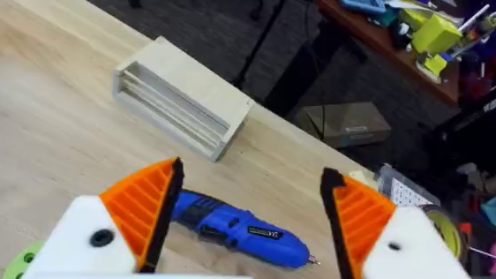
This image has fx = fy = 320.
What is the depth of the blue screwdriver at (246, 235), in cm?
39.8
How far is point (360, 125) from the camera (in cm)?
203.8
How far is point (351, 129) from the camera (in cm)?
198.0
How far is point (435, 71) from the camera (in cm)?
125.3
